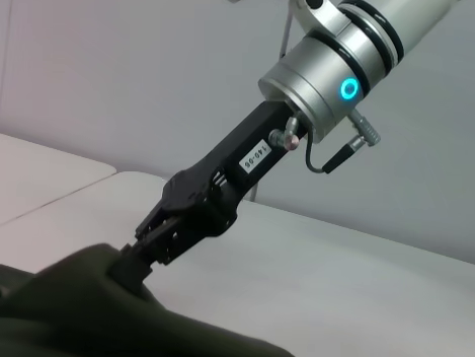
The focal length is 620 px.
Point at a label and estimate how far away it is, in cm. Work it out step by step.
Pixel: (259, 152)
Endpoints: (243, 168), (267, 144)
Span in pixels = √((267 − 243)² + (168 − 144)²) = 34 px
Real span ≈ 2.3 cm
Depth = focal length × real span / span in pixels = 620 × 2.3 / 34 = 41.9 cm
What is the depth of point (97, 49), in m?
0.825
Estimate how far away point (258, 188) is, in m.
0.822
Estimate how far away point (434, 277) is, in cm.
70.6
